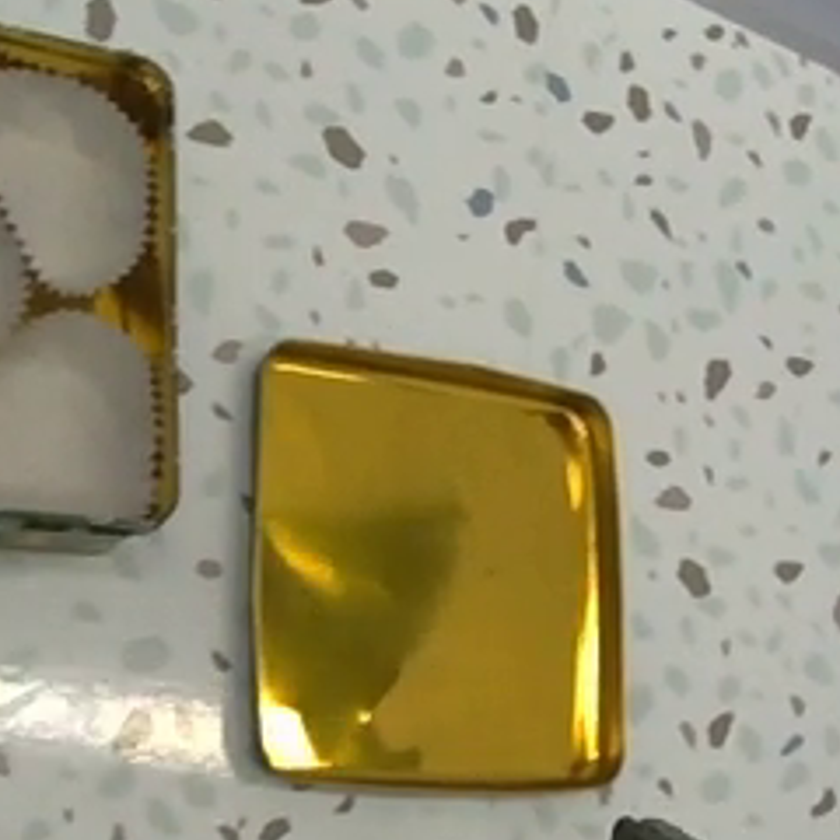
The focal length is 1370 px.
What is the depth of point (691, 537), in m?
0.64
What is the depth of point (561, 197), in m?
0.63
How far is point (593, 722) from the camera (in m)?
0.59
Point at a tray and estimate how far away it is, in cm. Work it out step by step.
Location: (439, 502)
Endpoints: (437, 362), (437, 785)
Size in the image = 785 - 362 = 423 px
Physical size ≈ 17.7 cm
Depth = focal length × physical size / size in the image = 1370 × 17.7 / 423 = 57.3 cm
